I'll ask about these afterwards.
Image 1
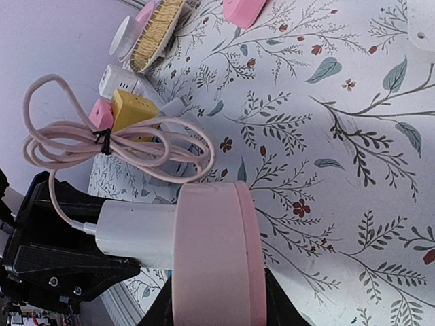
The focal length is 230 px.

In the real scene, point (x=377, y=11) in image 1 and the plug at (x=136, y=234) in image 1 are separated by 23.9 cm, point to point.
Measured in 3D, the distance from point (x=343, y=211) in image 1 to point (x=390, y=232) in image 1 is 3.7 cm.
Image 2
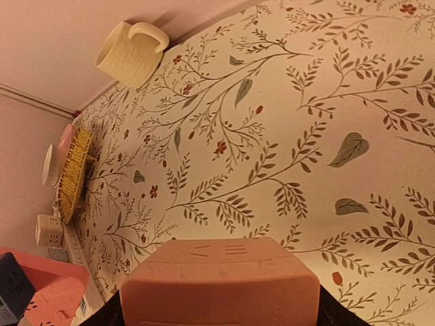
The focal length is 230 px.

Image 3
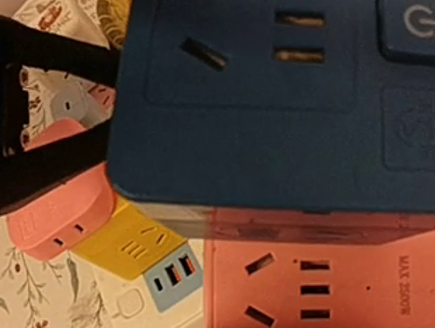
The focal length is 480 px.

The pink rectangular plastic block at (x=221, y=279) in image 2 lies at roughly 5.7 cm from the camera.
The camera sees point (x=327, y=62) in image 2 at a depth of 16.6 cm.
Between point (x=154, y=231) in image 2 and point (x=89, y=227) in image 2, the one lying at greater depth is point (x=89, y=227) in image 2.
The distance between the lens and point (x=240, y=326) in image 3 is 11.8 cm.
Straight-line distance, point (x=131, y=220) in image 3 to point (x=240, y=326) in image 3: 12.7 cm.
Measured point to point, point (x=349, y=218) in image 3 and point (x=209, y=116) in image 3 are 2.6 cm apart.
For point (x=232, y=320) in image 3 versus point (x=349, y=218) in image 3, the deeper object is point (x=232, y=320) in image 3.
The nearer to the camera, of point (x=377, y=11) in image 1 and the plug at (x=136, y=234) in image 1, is the plug at (x=136, y=234) in image 1.
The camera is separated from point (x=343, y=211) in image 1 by 14.0 cm.
